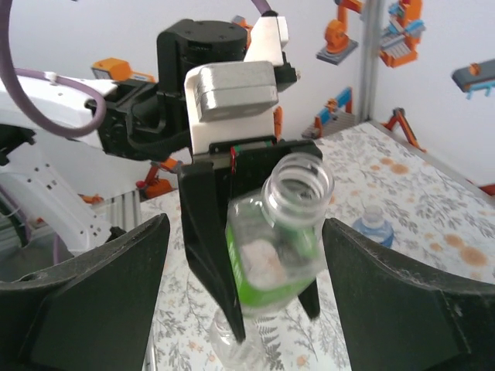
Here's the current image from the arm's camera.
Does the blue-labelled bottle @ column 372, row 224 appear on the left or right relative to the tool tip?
right
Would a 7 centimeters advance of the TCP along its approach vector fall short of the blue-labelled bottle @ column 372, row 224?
yes
